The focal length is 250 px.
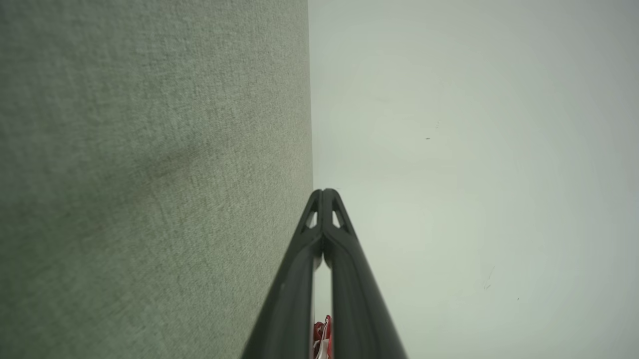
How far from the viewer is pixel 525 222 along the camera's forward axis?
41.6 cm

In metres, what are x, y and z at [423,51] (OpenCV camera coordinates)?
(0.162, -0.188, 0.371)

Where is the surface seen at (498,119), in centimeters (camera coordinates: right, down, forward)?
(29.6, -8.8, 39.0)

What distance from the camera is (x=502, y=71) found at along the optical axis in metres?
0.371

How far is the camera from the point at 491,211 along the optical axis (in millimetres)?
426

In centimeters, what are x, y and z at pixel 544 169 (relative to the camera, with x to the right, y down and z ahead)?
(37.8, -0.7, 39.1)

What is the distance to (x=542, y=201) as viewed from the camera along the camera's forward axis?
15.77 inches

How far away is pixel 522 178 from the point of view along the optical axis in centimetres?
40.3

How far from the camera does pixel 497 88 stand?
37.8 centimetres

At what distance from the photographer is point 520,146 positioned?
15.54 inches

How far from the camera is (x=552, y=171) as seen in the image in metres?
0.391

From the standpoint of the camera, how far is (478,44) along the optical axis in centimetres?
36.5
